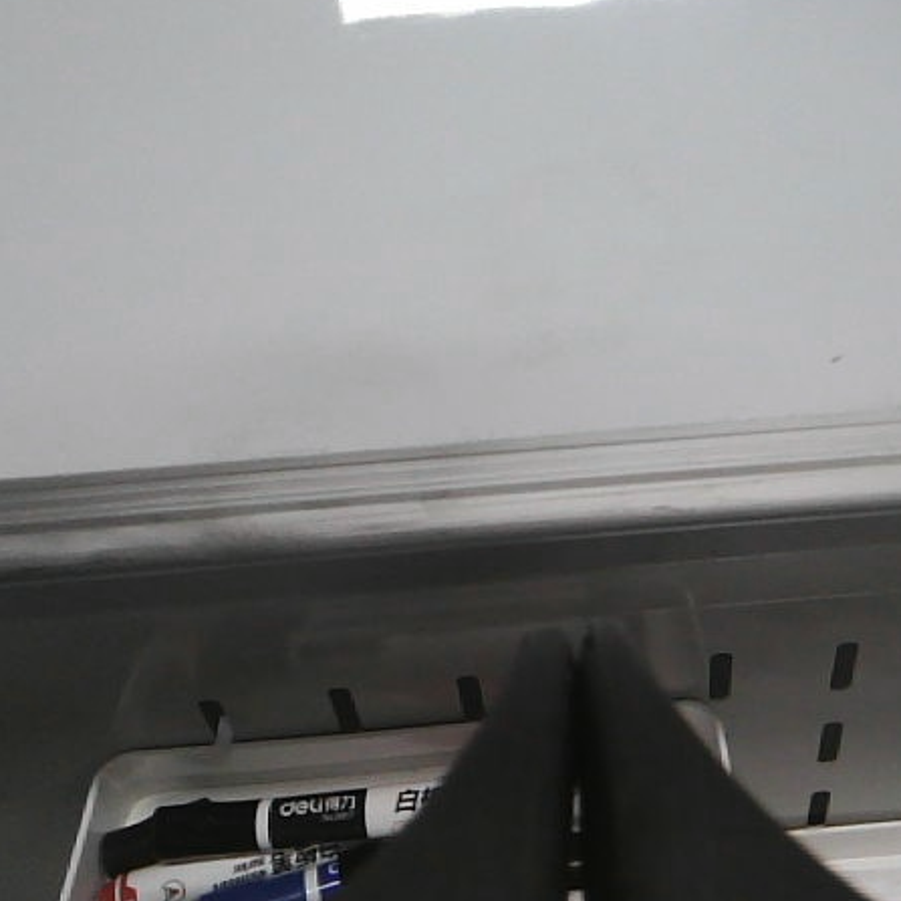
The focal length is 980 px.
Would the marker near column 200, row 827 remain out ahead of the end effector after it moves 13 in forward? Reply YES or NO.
NO
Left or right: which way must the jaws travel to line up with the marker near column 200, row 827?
Left, no doubt.
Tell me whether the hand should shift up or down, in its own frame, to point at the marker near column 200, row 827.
Shift down.
